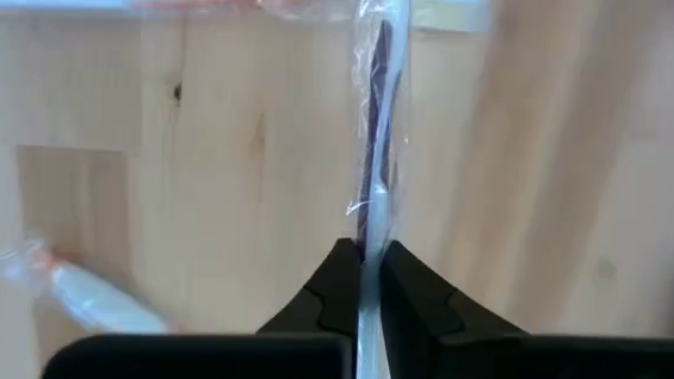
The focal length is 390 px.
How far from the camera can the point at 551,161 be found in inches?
7.08

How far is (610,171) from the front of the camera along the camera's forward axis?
188mm

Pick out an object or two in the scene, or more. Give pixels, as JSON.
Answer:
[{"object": "dark-handled toothbrush", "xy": [378, 153]}]

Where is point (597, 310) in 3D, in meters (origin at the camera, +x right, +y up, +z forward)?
(0.144, -0.067, 0.215)

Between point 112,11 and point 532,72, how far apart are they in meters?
0.163

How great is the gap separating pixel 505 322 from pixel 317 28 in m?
0.119

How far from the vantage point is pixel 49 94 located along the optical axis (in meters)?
0.133

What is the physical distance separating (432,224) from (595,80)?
9.6 cm

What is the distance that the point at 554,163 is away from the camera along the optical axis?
7.11 inches

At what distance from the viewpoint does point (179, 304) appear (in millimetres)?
166

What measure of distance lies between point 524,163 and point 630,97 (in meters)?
0.058

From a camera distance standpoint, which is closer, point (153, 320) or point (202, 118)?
point (202, 118)

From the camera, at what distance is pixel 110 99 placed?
13.7 cm

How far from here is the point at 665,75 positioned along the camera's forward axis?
0.581ft

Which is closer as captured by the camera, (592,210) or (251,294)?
(251,294)

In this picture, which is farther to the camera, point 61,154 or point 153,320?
point 153,320

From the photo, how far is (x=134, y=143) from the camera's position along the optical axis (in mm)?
143

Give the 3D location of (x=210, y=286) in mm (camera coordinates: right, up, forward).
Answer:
(-55, -42, 166)
